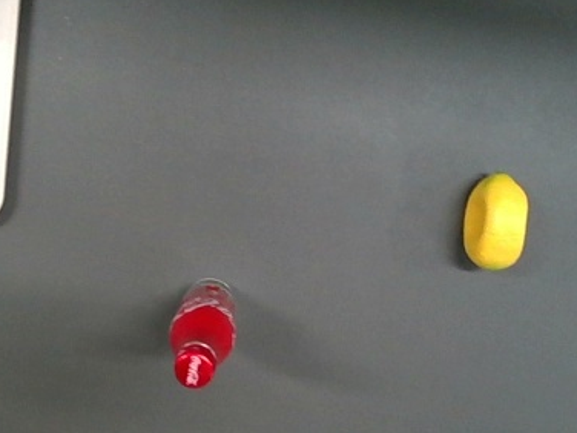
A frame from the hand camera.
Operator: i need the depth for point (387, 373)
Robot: 0.598 m.
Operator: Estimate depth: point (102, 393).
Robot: 0.576 m.
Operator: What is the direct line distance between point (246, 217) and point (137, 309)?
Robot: 0.142 m.
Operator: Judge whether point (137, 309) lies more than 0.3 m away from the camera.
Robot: Yes.
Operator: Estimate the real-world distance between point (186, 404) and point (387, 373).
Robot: 0.206 m.
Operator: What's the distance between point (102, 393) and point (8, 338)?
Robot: 0.111 m.
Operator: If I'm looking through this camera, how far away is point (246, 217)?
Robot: 0.572 m.
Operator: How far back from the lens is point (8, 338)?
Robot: 0.563 m.
